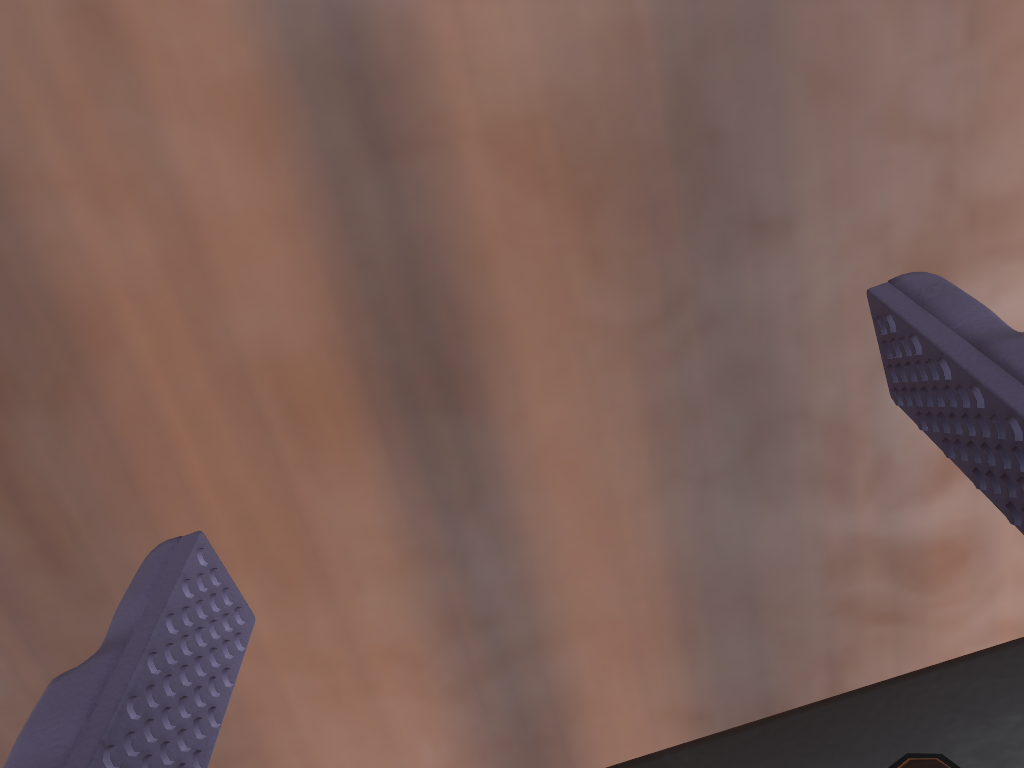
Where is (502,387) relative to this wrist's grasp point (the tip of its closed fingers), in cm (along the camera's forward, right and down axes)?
(5.3, -0.7, -1.2)

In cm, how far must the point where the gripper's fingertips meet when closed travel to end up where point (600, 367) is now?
5.7

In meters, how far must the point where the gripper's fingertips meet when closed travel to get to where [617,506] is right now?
0.074

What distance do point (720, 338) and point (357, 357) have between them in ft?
0.256

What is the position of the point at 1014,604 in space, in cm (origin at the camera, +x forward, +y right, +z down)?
(24.1, 12.9, 5.6)

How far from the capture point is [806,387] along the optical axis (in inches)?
8.25

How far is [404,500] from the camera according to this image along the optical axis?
0.712ft

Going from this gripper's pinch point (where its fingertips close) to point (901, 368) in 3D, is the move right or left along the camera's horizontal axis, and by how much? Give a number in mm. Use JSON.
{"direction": "right", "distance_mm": 52}

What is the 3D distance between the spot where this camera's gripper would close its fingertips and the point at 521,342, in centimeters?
5.4

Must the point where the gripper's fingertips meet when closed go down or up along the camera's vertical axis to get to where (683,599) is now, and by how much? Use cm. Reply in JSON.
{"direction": "down", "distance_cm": 4.1}

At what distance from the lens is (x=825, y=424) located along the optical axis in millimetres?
214

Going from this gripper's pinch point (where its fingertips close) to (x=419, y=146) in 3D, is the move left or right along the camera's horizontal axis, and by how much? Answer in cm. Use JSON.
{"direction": "left", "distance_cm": 2.2}

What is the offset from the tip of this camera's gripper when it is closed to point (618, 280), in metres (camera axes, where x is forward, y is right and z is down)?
(0.044, 0.018, -0.034)

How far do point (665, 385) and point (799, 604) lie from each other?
0.074 m

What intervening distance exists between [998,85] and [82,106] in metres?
0.174

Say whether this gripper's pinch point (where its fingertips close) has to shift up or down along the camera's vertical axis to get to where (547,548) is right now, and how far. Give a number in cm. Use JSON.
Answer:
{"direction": "down", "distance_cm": 2.6}

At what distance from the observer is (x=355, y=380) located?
0.203 m

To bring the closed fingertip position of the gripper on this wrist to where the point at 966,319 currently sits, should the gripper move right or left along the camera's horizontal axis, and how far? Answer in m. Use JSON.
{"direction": "right", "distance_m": 0.054}

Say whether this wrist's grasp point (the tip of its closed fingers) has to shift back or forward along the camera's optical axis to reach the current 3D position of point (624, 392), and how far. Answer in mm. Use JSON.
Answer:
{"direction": "forward", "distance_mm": 56}

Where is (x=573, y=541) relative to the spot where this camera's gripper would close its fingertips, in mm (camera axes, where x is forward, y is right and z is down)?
(73, 10, 25)
